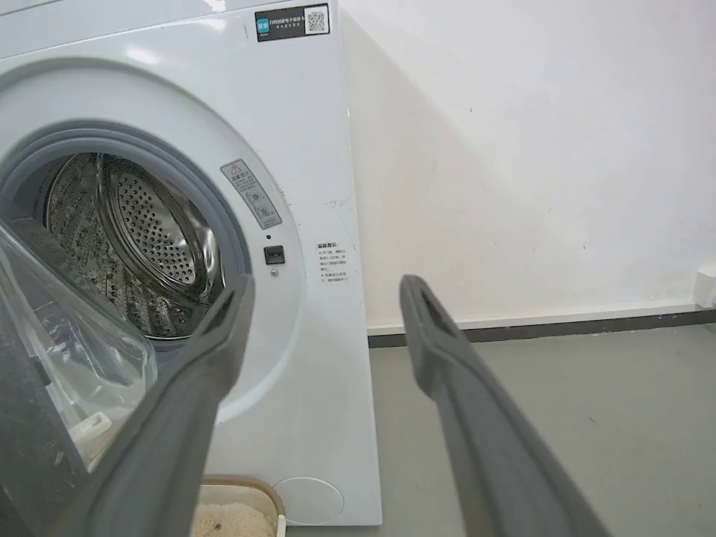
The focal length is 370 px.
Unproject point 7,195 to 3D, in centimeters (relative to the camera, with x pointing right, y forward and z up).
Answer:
(-41.2, 37.8, 8.6)

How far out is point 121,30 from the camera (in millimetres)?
320

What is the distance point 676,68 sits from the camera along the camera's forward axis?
2.589 ft

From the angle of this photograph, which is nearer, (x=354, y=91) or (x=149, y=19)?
(x=149, y=19)

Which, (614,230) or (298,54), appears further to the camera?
(614,230)

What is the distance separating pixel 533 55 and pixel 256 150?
0.701m

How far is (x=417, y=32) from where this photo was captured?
29.51 inches

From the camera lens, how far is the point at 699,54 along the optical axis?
77.9 cm

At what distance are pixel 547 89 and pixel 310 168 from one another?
686 mm

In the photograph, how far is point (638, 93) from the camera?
0.808 m

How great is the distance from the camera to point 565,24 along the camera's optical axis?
0.752 m

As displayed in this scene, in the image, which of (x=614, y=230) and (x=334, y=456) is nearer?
(x=334, y=456)

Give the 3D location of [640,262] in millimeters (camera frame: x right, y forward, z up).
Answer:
(697, 955, 16)

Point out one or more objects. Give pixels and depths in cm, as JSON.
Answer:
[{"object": "white wall", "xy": [553, 150], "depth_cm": 84.9}, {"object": "dark skirting strip", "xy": [553, 328], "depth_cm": 102.2}]

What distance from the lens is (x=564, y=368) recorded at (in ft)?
3.033

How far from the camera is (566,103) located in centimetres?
81.1

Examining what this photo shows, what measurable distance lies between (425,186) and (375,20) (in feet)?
1.191

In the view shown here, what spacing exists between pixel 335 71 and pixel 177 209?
1.777ft
